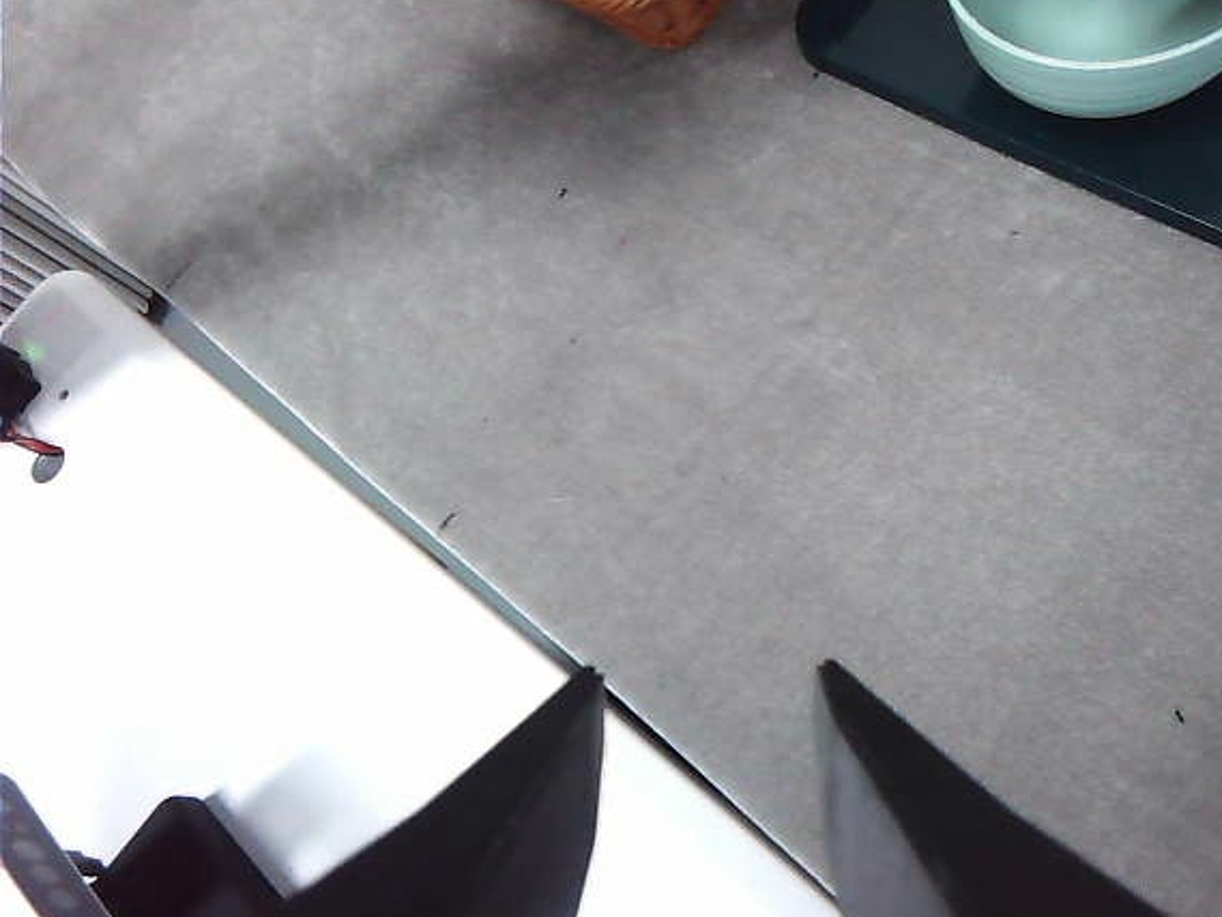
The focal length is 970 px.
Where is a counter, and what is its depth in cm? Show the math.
Location: (860, 428)
Opposite edges: (570, 652), (912, 116)
Span in the image = √((912 - 570)² + (652 - 116)²) = 636 px
True span ≈ 25.4 cm
Distance = focal length × true span / span in the image = 970 × 25.4 / 636 = 38.7 cm
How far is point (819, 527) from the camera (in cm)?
34.7
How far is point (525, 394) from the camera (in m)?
0.405
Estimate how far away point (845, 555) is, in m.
0.341
